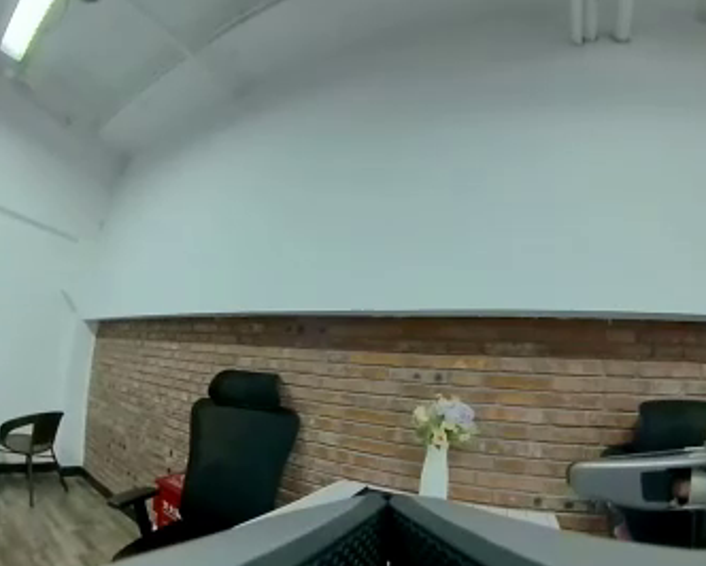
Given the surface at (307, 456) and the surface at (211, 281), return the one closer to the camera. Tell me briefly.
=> It looks like the surface at (307, 456) is nearer.
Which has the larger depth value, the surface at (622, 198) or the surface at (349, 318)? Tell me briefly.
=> The surface at (349, 318).
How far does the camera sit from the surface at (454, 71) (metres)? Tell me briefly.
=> Close to 1.42 meters.
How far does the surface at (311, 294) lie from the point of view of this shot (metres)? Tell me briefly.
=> Roughly 1.33 meters from the viewpoint.
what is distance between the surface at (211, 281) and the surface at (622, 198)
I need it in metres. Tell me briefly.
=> Around 1.86 meters.
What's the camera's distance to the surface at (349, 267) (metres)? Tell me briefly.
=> Estimated at 1.29 meters.
